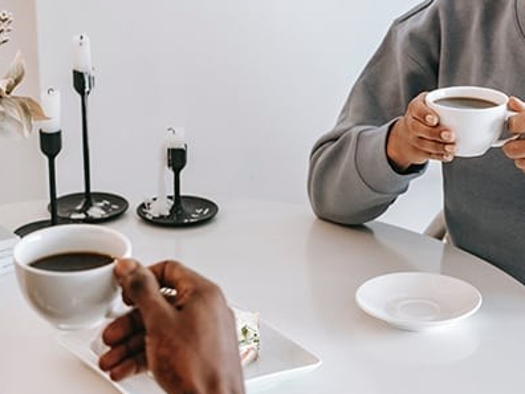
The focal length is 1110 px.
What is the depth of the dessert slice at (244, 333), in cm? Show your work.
Opposite edges: (237, 307), (246, 366)
Physical size ≈ 6.8 cm
Size in the image = sqrt((246 - 237)^2 + (366 - 307)^2) = 60 px
Distance = focal length * physical size / size in the image = 1110 * 6.8 / 60 = 125.8 cm
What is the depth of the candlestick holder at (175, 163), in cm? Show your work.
Opposite edges: (182, 144), (182, 228)
Physical size ≈ 13.2 cm
Size in the image = 228 - 144 = 84 px
Distance = focal length * physical size / size in the image = 1110 * 13.2 / 84 = 174.4 cm
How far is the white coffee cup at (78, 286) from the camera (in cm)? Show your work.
Opposite edges: (13, 255), (131, 255)
Physical size ≈ 11.5 cm
Size in the image = 131 - 13 = 118 px
Distance = focal length * physical size / size in the image = 1110 * 11.5 / 118 = 108.2 cm
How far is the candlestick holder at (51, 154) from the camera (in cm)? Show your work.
Opposite edges: (59, 129), (35, 231)
Physical size ≈ 15.9 cm
Size in the image = sqrt((59 - 35)^2 + (231 - 129)^2) = 105 px
Distance = focal length * physical size / size in the image = 1110 * 15.9 / 105 = 168.1 cm
